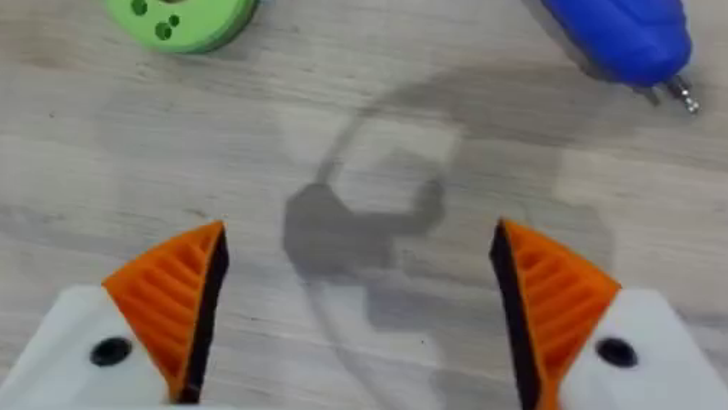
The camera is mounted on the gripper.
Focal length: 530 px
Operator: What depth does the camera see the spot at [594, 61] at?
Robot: About 29.6 cm.
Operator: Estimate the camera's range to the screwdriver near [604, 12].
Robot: Close to 25.6 cm.
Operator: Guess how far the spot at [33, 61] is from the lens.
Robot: Close to 32.7 cm.
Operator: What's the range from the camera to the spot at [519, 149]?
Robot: 30.7 cm.
